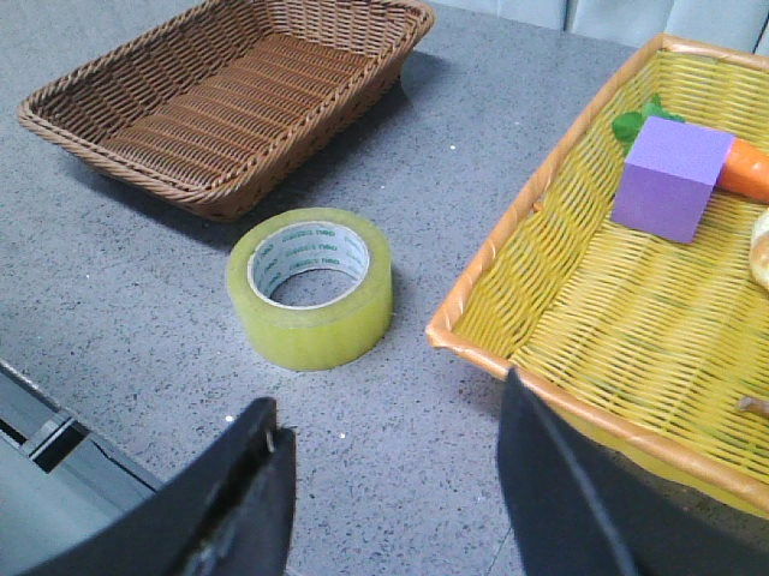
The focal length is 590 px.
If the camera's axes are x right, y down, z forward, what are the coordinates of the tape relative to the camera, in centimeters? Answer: (-3.7, 3.9, 36.7)
